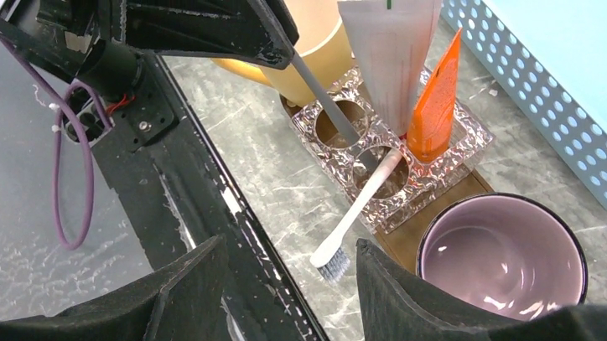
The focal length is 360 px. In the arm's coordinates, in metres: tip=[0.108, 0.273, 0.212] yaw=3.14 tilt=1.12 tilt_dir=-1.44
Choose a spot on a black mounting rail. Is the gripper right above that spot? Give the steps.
Black mounting rail: pixel (193, 218)
Where the gripper would land: (309, 251)
Offset right in the image: about -0.174 m
Offset up in the image: about 0.055 m
Image right, in the arm's axes = (cos(yaw), sin(yaw)) = (cos(3.14), sin(3.14)) = (-1.000, 0.002)
Image up, in the arm's axes = (-sin(yaw), cos(yaw)) = (-0.002, -1.000)
Move = offset right * image right + offset up * image up = -0.174 * (-1.000, 0.002) + 0.055 * (-0.002, -1.000) = (0.174, -0.055) m
Goal = tip + move = (0.108, 0.273) + (0.174, -0.055) = (0.282, 0.218) m
Distance to move = sqrt(0.174^2 + (-0.055)^2) = 0.182 m
Lined up (within 0.02 m)? 0.182 >= 0.02, so no
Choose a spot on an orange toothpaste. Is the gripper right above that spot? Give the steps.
Orange toothpaste: pixel (436, 100)
Where the gripper would land: (309, 251)
Offset right in the image: about 0.066 m
Offset up in the image: about 0.076 m
Image right, in the arm's axes = (cos(yaw), sin(yaw)) = (cos(3.14), sin(3.14)) = (-1.000, 0.002)
Image up, in the arm's axes = (-sin(yaw), cos(yaw)) = (-0.002, -1.000)
Move = offset right * image right + offset up * image up = 0.066 * (-1.000, 0.002) + 0.076 * (-0.002, -1.000) = (-0.066, -0.076) m
Goal = tip + move = (0.108, 0.273) + (-0.066, -0.076) = (0.042, 0.197) m
Distance to move = sqrt((-0.066)^2 + (-0.076)^2) = 0.101 m
Lined up (within 0.02 m)? 0.101 >= 0.02, so no
